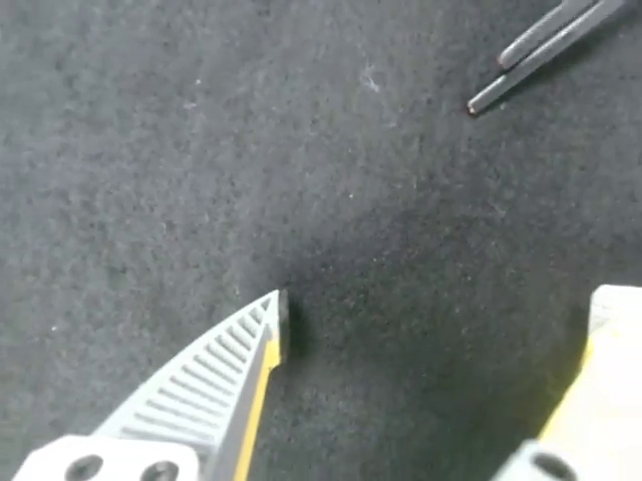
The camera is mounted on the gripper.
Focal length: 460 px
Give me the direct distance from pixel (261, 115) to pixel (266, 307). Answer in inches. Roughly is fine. 2 inches.
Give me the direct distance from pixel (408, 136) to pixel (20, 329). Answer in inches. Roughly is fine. 5 inches.
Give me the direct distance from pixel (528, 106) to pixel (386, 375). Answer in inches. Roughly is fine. 3 inches.
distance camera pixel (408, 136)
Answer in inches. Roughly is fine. 5 inches.
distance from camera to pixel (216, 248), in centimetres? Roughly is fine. 12 centimetres.
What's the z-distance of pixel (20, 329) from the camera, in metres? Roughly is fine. 0.12 metres.
